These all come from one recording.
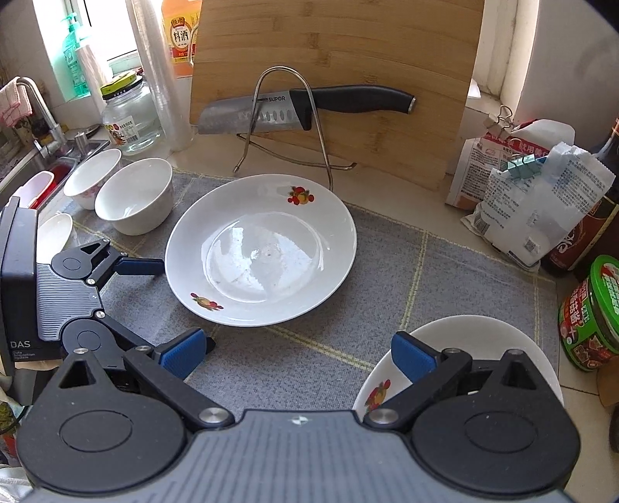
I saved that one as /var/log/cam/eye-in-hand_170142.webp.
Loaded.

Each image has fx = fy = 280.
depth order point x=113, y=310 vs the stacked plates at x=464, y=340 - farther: point x=113, y=310
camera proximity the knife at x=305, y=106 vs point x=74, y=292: point x=74, y=292
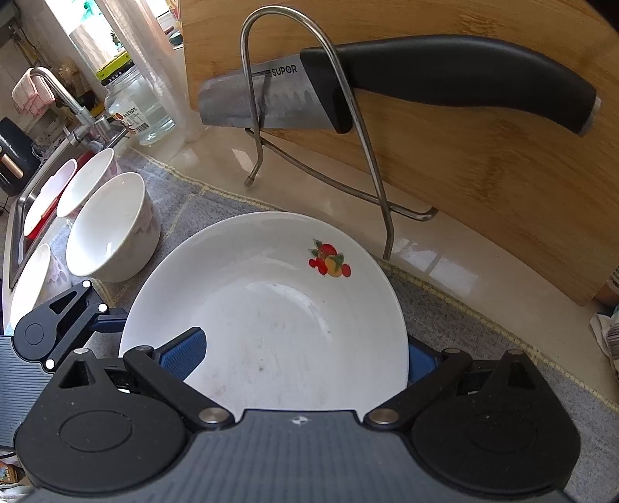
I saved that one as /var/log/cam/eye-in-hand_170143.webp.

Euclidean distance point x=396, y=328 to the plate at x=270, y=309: 8.2 cm
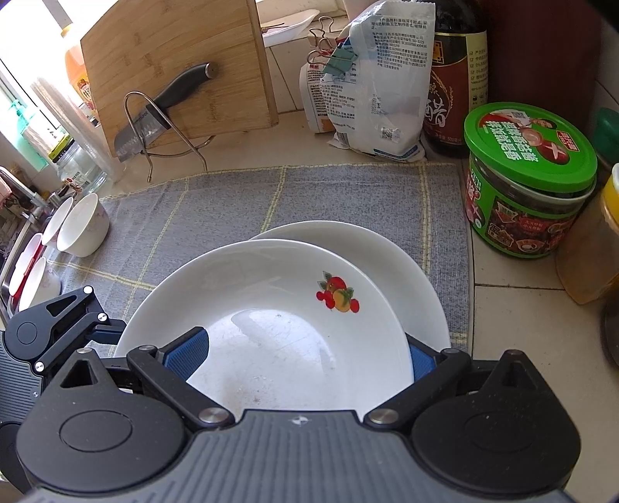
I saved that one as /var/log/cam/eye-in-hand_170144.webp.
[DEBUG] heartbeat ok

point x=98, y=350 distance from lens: 26.6 cm
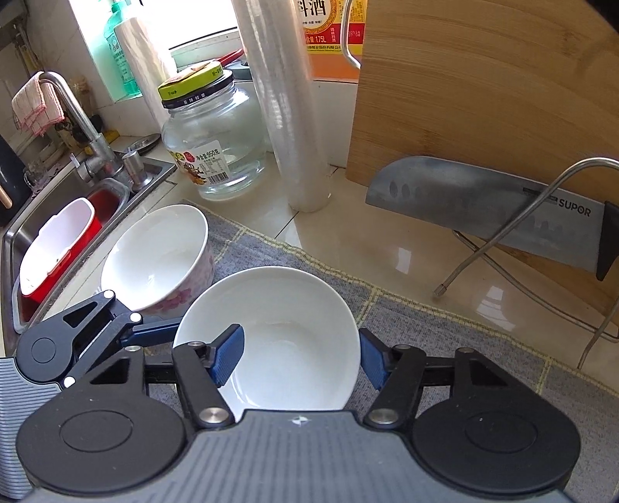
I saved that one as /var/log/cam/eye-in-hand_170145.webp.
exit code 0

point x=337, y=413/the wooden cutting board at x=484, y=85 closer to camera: point x=337, y=413
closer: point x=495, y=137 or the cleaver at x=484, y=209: point x=495, y=137
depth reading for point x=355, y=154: 20.2 cm
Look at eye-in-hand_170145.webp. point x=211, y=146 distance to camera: 26.3 cm
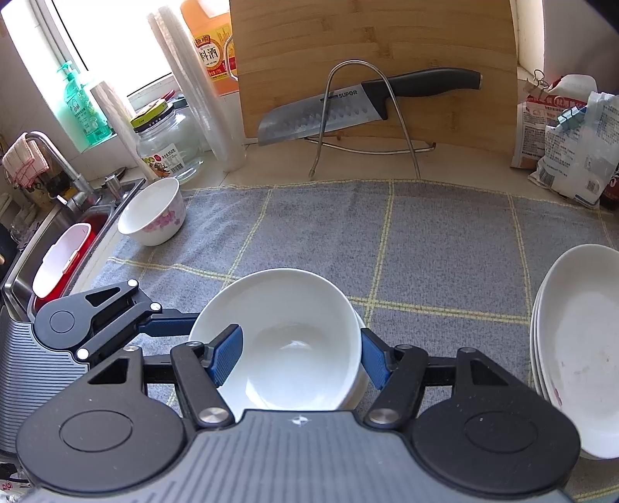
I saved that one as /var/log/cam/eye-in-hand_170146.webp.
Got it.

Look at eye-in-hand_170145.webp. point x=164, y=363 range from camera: 8.5 cm
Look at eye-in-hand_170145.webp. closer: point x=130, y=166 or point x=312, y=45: point x=312, y=45
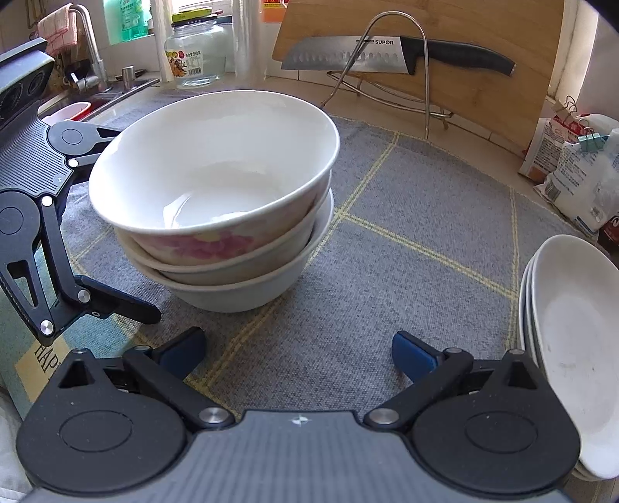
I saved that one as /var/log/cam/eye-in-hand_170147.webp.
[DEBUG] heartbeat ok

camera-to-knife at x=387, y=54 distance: 25.2 cm
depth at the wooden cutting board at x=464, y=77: 22.3 cm
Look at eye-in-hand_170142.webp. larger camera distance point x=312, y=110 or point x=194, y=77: point x=194, y=77
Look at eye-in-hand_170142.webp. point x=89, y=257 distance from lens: 21.3 cm
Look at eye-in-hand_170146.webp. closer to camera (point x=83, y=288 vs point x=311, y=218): point x=311, y=218
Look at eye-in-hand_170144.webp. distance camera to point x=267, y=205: 28.3 cm
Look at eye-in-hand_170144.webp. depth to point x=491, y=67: 15.1 cm
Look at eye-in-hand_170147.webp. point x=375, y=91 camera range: 35.9 cm
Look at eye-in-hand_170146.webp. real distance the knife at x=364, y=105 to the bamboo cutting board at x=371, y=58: 5.8 cm
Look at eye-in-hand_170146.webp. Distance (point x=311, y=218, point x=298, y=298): 16.9 cm
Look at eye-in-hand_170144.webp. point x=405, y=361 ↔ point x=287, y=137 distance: 31.5 cm
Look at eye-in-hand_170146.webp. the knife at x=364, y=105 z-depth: 27.9 cm
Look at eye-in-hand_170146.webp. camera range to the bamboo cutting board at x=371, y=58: 25.0 cm
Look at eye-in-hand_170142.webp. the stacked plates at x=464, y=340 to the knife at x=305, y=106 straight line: 26.6 cm
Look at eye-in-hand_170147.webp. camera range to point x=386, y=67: 26.3 cm
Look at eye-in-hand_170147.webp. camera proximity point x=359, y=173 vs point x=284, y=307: point x=284, y=307
